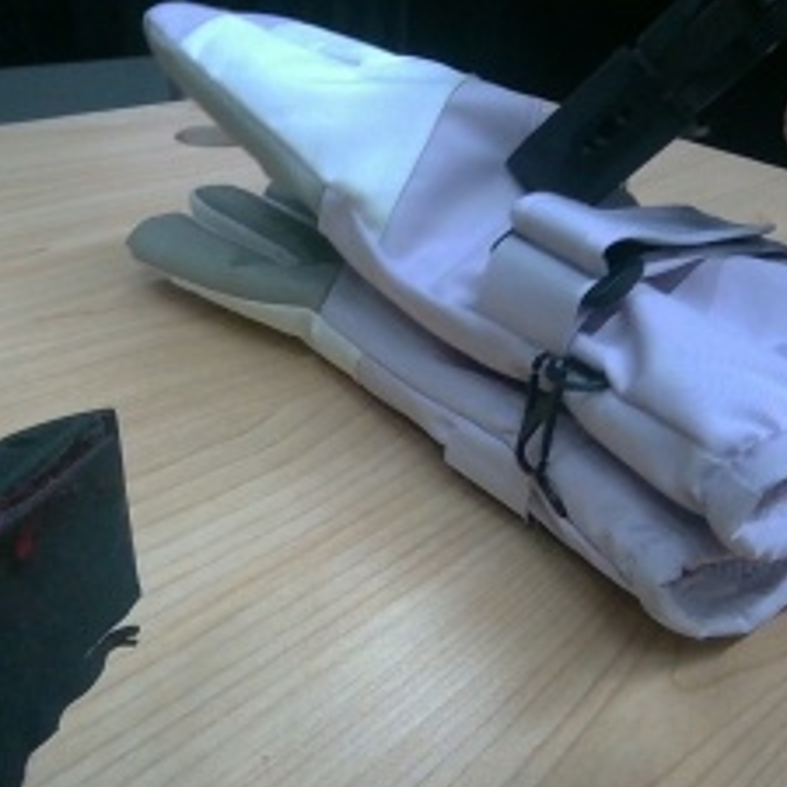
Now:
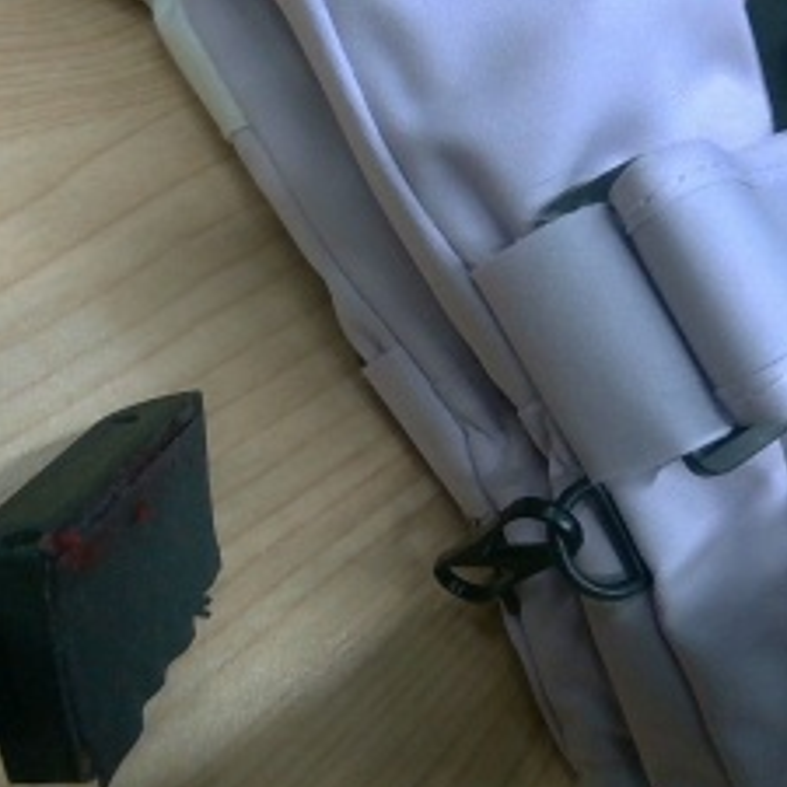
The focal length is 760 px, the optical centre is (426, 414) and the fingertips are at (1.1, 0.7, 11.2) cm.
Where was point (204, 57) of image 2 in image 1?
[337, 336]
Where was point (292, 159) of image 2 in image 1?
[384, 351]
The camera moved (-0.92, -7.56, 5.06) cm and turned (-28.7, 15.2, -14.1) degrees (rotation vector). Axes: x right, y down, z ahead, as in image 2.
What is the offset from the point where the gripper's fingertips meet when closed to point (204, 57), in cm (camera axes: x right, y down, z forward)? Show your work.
In image 1: (337, 336)
Lens distortion: small
With the camera's turn undone = (337, 336) rotated by (28.7, -15.2, 14.1) degrees = (159, -191)
Shift in y = -191 − 57 = -248 px
Pixels from centre = -191 − 414 = -605 px
Depth = (focal length × move down − pixels from centre × move ahead) / shift = (760 × (-7.56) − (-605) × 5.06) / (-248) = (-5745.6 − (-3061.3)) / (-248) = -2684.3 / (-248) = 10.8 cm
Right of the camera = (x − centre x) × depth / focal length = (204 − 426) × 10.8 / 760 = -3.2 cm
Down from the camera = (y − centre y) × depth / focal length = (57 − 414) × 10.8 / 760 = -5.1 cm
From the fingertips = (right, down, depth) − fingertips = (-3.2, -5.1, 10.8) − (1.1, 0.7, 11.2) = (-4.3, -5.8, -0.4) cm
Between the fingers? no
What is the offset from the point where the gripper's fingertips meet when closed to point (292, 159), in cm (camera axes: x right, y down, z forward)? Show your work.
In image 1: (384, 351)
Lens distortion: small
With the camera's turn undone = (384, 351) rotated by (28.7, -15.2, 14.1) degrees = (218, -144)
Shift in y = -144 − 159 = -303 px
Pixels from centre = -144 − 414 = -558 px
Depth = (focal length × move down − pixels from centre × move ahead) / shift = (760 × (-7.56) − (-558) × 5.06) / (-303) = (-5745.6 − (-2823.48)) / (-303) = -2922.12 / (-303) = 9.6 cm
Right of the camera = (x − centre x) × depth / focal length = (292 − 426) × 9.6 / 760 = -1.7 cm
Down from the camera = (y − centre y) × depth / focal length = (159 − 414) × 9.6 / 760 = -3.2 cm
From the fingertips = (right, down, depth) − fingertips = (-1.7, -3.2, 9.6) − (1.1, 0.7, 11.2) = (-2.8, -3.9, -1.6) cm
Between the fingers? no
